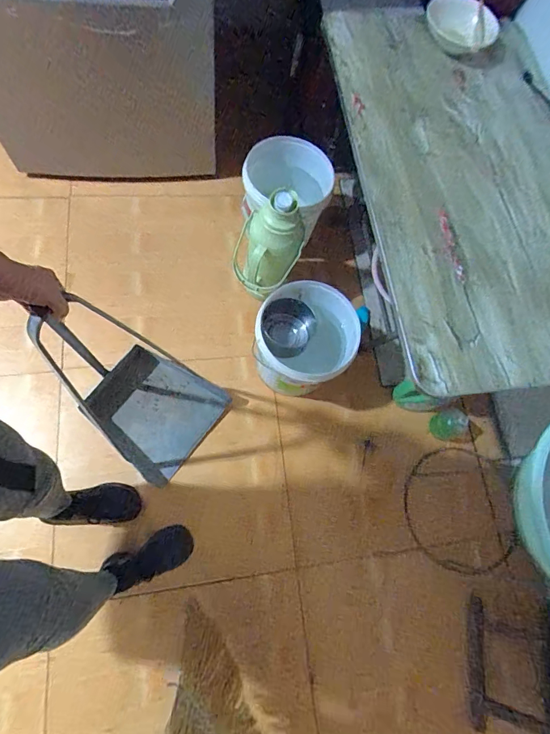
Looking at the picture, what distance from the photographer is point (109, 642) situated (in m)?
0.949

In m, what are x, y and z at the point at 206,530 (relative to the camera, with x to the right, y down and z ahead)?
(-0.186, 0.442, 1.056)

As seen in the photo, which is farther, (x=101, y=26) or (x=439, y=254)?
(x=101, y=26)

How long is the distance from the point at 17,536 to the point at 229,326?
2.578ft

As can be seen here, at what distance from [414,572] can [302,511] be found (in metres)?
0.360

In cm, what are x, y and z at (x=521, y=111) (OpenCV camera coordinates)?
(60.4, -62.7, 95.9)

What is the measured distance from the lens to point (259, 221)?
99.2 centimetres

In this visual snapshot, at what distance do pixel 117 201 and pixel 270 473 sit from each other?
1.065 m

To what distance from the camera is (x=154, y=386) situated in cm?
114.1

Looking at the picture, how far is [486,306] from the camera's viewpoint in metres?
0.750

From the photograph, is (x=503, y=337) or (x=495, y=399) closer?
(x=503, y=337)

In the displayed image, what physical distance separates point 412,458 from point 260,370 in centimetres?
54.6

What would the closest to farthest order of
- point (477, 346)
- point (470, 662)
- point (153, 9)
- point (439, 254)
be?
point (477, 346)
point (439, 254)
point (153, 9)
point (470, 662)

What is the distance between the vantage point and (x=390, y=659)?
1.009 m

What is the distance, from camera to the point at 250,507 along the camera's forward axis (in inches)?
43.13

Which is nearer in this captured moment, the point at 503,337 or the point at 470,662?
the point at 503,337

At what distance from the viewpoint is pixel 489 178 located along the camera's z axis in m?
0.856

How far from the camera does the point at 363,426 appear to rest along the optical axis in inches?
47.22

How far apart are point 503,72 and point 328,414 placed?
1076 millimetres

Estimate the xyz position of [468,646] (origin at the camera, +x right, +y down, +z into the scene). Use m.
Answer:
(0.523, 0.757, 1.059)

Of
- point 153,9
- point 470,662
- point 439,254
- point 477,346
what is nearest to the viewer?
point 477,346

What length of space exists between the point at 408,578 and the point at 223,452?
629 millimetres

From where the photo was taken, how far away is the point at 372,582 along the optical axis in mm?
1075
